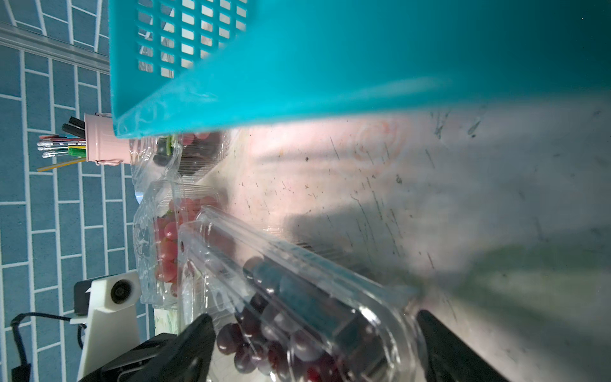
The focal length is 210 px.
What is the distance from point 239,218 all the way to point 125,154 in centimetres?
40.8

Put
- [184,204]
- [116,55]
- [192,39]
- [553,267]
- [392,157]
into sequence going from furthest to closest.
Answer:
1. [184,204]
2. [192,39]
3. [116,55]
4. [392,157]
5. [553,267]

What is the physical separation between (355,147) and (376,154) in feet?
0.05

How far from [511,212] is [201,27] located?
0.777 ft

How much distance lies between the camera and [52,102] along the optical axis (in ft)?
1.70

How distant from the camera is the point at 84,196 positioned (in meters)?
0.55

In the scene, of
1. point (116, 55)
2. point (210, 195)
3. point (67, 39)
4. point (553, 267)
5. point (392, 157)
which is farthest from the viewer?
point (67, 39)

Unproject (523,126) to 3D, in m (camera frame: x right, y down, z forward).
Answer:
(0.088, -0.027, 0.087)

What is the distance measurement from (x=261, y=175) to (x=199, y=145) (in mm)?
95

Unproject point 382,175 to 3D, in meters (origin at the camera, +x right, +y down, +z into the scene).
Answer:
(0.046, -0.012, 0.128)

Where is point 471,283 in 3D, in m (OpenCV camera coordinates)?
(0.077, 0.038, 0.100)

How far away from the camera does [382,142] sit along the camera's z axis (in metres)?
0.13

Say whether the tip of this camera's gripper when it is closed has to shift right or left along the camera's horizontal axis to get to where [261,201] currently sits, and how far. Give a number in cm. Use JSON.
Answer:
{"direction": "left", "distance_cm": 4.6}

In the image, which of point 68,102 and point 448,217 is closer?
point 448,217

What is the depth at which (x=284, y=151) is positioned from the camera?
0.19m

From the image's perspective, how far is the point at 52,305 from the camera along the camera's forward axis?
50.5 centimetres

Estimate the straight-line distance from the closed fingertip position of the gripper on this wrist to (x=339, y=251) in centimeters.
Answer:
6.2

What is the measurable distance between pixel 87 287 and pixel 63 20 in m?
0.59

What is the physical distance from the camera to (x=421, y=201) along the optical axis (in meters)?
0.11

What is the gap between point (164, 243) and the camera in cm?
21.2

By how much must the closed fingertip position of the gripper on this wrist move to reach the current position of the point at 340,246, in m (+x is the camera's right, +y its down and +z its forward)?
(0.023, -0.018, 0.055)

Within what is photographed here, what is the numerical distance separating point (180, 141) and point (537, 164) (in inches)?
9.88

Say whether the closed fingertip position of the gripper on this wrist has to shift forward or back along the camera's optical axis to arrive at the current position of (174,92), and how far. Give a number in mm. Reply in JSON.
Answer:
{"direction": "back", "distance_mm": 38}

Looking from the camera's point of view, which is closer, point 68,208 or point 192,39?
point 192,39

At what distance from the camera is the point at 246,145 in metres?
0.23

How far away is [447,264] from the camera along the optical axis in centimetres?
10.6

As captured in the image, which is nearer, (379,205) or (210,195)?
(379,205)
